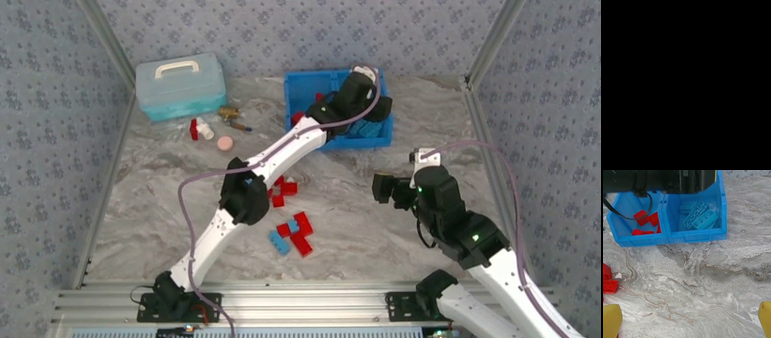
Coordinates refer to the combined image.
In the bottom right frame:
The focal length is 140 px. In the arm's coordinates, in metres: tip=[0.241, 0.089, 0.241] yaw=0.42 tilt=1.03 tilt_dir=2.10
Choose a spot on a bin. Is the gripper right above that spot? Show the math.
Bin: at (681, 236)
Spot straight below the gripper: (710, 335)
Error right in the picture ≈ -0.049 m
Error up in the picture ≈ 0.220 m
Picture right, in the arm's axes = (cos(yaw), sin(yaw)) = (cos(0.42), sin(0.42)) = (0.913, 0.408)
Picture up, in the arm's axes = (-sin(yaw), cos(yaw)) = (-0.408, 0.913)
Move = error right × picture right + error up × picture up = -0.049 × (0.913, 0.408) + 0.220 × (-0.408, 0.913) = (-0.134, 0.181) m
Target = tip + move = (0.241, 0.089) + (-0.134, 0.181) = (0.107, 0.270) m
Length of the move = √((-0.134)² + 0.181²) = 0.225 m
Lined up (within 0.02 m)? 0.225 ≥ 0.02, so no
